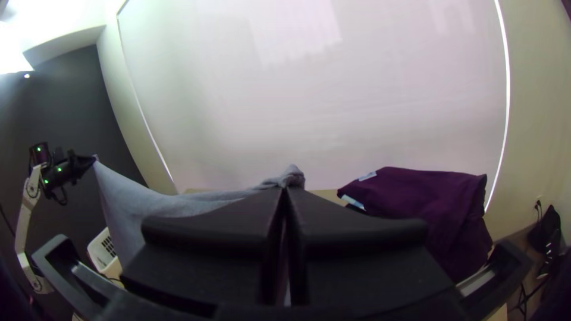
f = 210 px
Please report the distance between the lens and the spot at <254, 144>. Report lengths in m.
about 0.867m
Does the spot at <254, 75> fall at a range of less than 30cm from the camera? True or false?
false
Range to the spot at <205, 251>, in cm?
about 3.7cm
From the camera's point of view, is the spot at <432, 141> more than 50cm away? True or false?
true
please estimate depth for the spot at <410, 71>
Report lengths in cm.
about 54.5cm
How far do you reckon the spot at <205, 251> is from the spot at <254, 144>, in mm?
about 839mm
